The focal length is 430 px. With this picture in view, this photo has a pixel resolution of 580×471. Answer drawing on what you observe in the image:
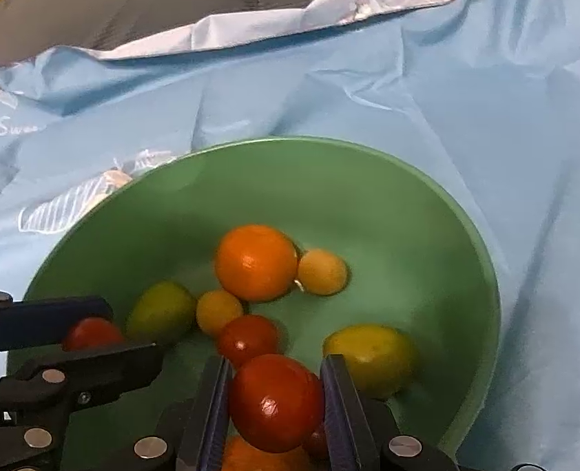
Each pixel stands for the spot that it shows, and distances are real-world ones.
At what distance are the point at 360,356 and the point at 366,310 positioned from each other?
5.1 cm

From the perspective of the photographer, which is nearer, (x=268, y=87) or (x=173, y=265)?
(x=173, y=265)

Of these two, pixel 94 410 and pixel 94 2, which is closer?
pixel 94 410

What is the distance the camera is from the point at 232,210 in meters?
0.25

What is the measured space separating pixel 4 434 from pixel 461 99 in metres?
0.43

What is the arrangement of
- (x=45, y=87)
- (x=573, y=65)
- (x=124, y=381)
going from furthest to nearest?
(x=45, y=87) > (x=573, y=65) > (x=124, y=381)

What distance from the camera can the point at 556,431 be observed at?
163 millimetres

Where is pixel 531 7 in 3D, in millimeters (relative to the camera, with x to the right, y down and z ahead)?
(305, -290, 417)

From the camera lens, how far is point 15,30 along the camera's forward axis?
1.570 feet

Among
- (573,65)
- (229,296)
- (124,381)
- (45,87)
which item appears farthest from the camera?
(45,87)

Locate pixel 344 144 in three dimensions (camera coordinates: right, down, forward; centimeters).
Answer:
(2.8, -4.7, 21.5)

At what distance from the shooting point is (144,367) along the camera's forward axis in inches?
5.47

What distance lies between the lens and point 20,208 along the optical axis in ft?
1.05

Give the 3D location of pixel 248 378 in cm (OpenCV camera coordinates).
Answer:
(-1.1, 3.8, 11.0)

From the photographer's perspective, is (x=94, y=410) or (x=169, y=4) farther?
(x=169, y=4)

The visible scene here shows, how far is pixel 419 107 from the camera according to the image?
1.241 ft

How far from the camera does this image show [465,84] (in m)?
0.41

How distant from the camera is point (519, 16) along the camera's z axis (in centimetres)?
42.6

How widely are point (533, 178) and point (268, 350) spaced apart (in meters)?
0.24

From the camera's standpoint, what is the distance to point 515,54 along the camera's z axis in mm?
435

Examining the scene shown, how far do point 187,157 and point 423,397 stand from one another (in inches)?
6.99

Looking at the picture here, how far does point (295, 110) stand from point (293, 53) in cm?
17.6

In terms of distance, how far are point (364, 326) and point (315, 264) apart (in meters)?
0.06
